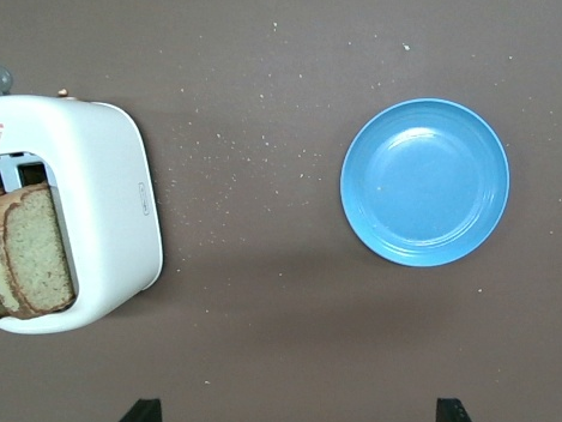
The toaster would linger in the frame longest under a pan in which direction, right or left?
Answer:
left
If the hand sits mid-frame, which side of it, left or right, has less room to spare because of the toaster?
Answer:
left
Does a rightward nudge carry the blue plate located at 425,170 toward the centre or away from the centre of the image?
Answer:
away from the centre
